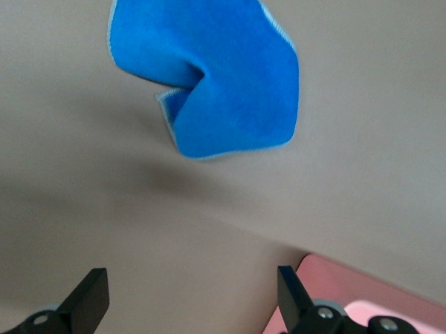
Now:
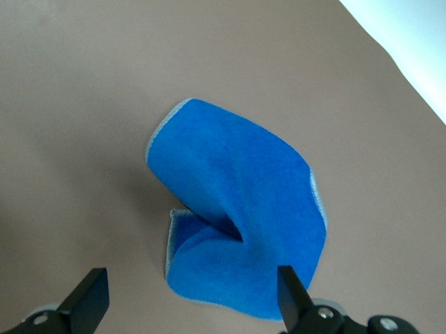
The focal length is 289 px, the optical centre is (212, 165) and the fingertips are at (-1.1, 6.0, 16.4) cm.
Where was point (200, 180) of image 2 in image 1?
[156, 48]
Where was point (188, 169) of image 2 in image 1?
[144, 46]
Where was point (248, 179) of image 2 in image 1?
[199, 30]
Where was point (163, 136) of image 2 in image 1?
[115, 32]
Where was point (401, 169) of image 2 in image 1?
out of view
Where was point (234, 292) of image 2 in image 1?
[227, 127]
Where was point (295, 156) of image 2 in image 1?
out of view
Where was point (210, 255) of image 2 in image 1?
[192, 105]
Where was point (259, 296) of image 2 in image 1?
[248, 123]
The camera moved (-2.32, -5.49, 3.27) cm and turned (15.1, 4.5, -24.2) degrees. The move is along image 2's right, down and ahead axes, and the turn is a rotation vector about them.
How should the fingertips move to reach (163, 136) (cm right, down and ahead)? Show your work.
Same point in image 1: (115, 32)
Lens distortion: small
Without the rotation = (115, 32) rotated by (-15.1, -4.5, 24.2) degrees = (144, 83)
Shift in y = 83 - 136 = -53 px
Pixels from centre = 83 - 165 = -82 px
Depth = (focal length * move down - pixels from centre * move ahead) / shift = (289 * (-5.49) - (-82) * 3.27) / (-53) = (-1586.61 - (-268.14)) / (-53) = -1318.47 / (-53) = 24.9 cm
Right of the camera = (x - centre x) * depth / focal length = (163 - 212) * 24.9 / 289 = -4.2 cm
Down from the camera = (y - centre y) * depth / focal length = (136 - 165) * 24.9 / 289 = -2.5 cm
Offset = (right, down, depth) - fingertips = (-4.2, -2.5, 24.9) - (-1.1, 6.0, 16.4) = (-3.1, -8.5, 8.5) cm
If I closed now, would that point be between the fingertips? no
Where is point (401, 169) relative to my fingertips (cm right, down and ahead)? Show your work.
Same point in image 1: out of view, so can't triangulate
Estimated depth ~ 28.0 cm
Right of the camera ~ 18.5 cm
Down from the camera ~ 0.4 cm
Offset = (right, down, depth) - fingertips = (18.5, 0.4, 28.0) - (-1.1, 6.0, 16.4) = (19.6, -5.6, 11.6) cm
If I closed now, would that point be between the fingertips? no
